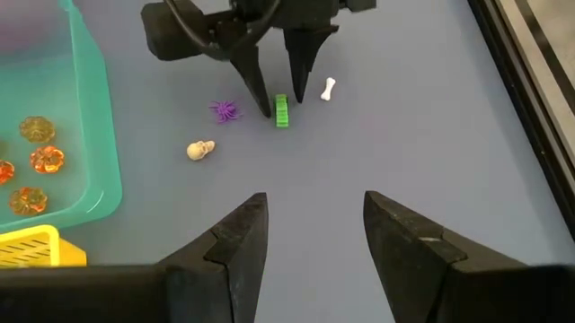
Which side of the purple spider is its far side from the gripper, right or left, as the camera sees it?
left

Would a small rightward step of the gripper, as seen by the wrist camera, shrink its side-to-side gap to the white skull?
no

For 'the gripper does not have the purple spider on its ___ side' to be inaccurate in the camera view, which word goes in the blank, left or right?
left

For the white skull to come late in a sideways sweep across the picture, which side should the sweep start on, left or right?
right

